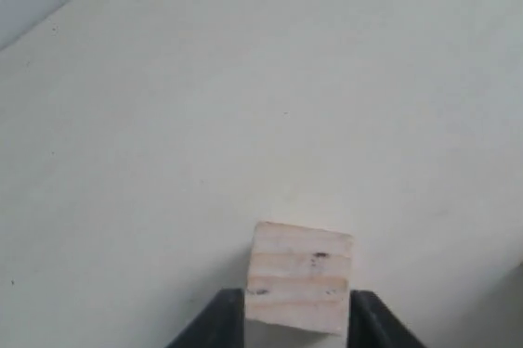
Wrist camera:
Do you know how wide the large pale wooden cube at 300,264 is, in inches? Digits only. 1.9
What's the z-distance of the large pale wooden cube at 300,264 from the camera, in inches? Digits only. 8.9
